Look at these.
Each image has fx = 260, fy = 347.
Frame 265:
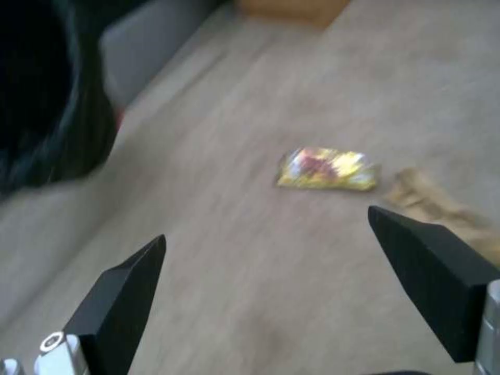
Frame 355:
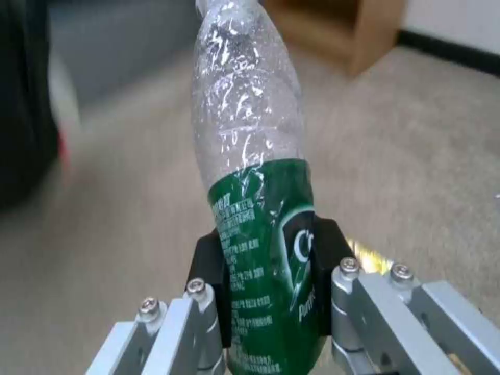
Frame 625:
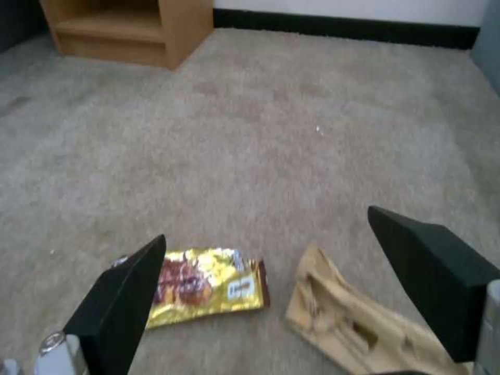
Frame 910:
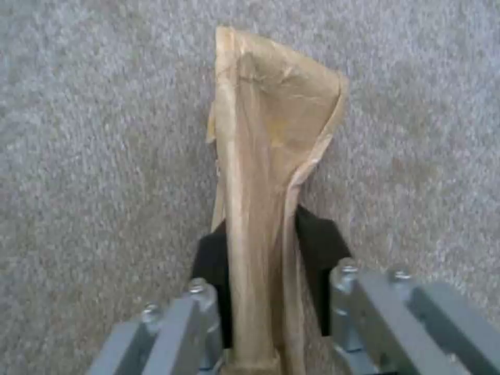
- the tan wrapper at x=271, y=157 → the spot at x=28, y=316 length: 122 mm
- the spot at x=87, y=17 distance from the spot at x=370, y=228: 185 mm
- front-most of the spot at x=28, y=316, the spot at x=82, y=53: the spot at x=28, y=316
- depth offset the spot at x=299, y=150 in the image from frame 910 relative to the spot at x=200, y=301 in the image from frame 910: 51 mm
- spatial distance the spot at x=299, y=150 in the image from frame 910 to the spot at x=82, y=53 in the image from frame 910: 125 mm
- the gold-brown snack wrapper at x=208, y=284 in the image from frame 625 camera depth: 282 mm
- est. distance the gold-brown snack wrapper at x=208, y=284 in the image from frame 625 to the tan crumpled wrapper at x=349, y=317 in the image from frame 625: 146 mm
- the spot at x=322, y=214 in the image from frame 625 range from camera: 367 mm
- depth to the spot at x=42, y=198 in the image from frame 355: 563 mm
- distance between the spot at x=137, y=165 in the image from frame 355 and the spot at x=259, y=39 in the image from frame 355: 579 mm
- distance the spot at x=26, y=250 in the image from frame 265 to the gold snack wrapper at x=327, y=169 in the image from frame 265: 679 mm
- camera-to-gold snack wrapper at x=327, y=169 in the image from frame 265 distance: 522 mm
